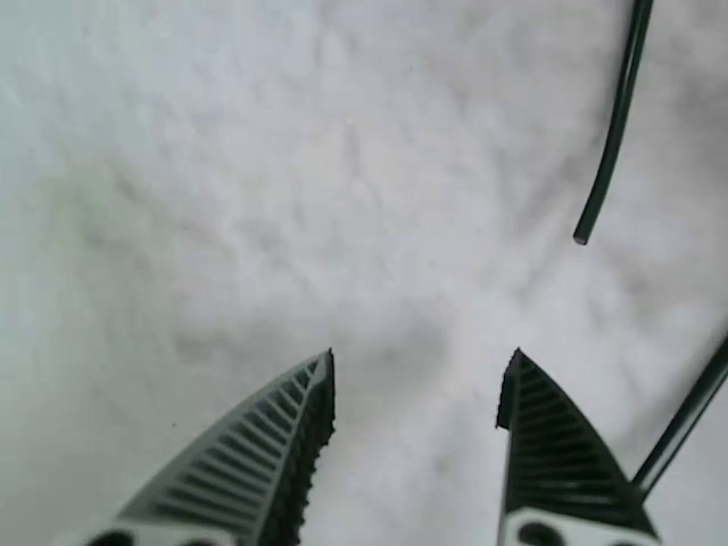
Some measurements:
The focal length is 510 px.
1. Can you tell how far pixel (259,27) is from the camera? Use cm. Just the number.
15.6
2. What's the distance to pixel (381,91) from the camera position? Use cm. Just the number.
14.9
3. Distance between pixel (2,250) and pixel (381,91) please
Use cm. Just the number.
14.4
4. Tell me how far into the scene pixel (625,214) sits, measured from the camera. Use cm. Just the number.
13.6
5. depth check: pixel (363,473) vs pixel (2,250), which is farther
pixel (2,250)
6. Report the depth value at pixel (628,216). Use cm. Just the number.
13.6
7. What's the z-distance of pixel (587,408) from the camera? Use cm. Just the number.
14.0
